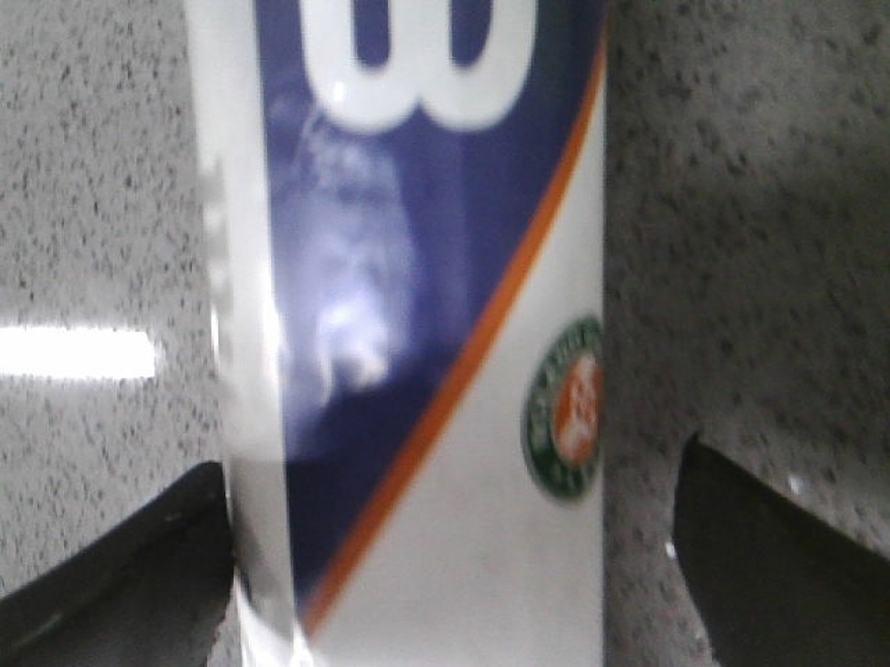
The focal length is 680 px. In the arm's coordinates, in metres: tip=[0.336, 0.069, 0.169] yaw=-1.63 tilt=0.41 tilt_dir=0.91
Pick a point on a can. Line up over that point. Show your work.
Can: at (399, 152)
Going straight down, the gripper lands at: (458, 505)
Error right in the image: about 0.005 m (as if seen from straight overhead; perspective puts the point's pixel left of the landing spot)
Error up in the image: about 0.055 m
Image right, in the arm's axes = (cos(yaw), sin(yaw)) = (cos(-1.63), sin(-1.63)) = (-0.059, -0.998)
Image up, in the arm's axes = (-sin(yaw), cos(yaw)) = (0.998, -0.059)
Move = error right * image right + error up * image up = 0.005 * (-0.059, -0.998) + 0.055 * (0.998, -0.059) = (0.055, -0.008) m
Target = tip + move = (0.336, 0.069) + (0.055, -0.008) = (0.391, 0.061) m
Distance to move = sqrt(0.055^2 + (-0.008)^2) = 0.056 m
Lined up before the move (within 0.02 m)? 0.056 >= 0.02, so no
